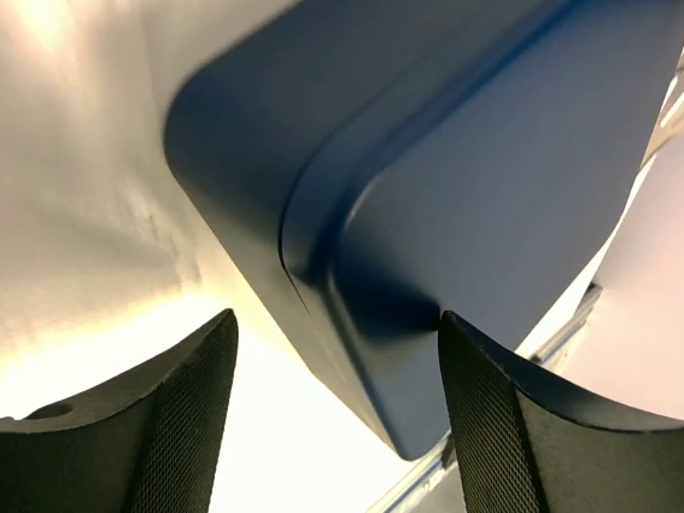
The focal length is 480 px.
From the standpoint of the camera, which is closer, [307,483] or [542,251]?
[542,251]

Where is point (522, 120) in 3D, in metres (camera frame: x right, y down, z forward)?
(0.046, -0.035, 0.121)

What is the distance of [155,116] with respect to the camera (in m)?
0.120

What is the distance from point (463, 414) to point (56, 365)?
114 mm

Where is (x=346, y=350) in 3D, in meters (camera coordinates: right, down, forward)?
(0.001, 0.023, 0.118)

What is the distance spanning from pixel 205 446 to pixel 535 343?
22.27 inches

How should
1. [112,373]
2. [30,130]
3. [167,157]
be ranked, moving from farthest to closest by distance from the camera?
[112,373] → [167,157] → [30,130]

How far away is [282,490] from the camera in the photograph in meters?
0.290

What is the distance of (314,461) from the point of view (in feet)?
0.993

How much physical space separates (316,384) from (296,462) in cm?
6.7

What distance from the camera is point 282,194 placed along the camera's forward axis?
0.098m

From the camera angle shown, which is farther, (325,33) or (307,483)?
(307,483)

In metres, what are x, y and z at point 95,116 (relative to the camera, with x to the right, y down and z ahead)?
(-0.057, -0.032, 0.110)

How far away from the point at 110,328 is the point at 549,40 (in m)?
0.142

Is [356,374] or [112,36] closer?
[112,36]

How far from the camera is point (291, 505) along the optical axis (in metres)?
0.312

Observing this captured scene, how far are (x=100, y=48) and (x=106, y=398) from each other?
7.5cm

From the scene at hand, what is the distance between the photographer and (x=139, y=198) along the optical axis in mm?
128

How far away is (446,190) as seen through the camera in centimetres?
11.2

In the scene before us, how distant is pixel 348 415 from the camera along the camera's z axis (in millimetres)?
305

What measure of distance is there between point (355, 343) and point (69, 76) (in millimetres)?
87

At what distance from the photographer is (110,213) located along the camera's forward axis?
0.124 m

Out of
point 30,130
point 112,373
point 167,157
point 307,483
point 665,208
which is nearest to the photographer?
point 30,130
